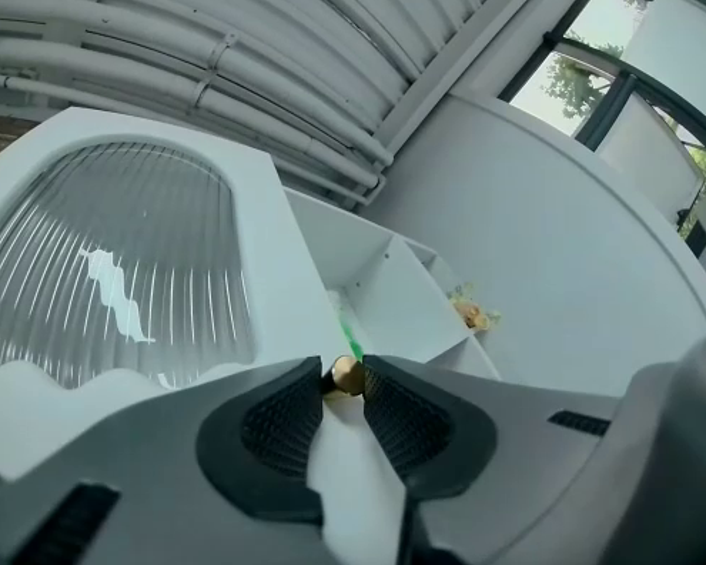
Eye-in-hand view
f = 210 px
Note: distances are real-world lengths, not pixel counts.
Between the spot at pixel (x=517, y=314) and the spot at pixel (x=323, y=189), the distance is 118.6 centimeters.
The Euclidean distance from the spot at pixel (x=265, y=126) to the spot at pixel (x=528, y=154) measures 120.9 centimeters.
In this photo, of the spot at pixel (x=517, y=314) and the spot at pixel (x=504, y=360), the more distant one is the spot at pixel (x=517, y=314).
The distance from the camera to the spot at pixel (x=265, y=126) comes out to 67.2 centimeters.
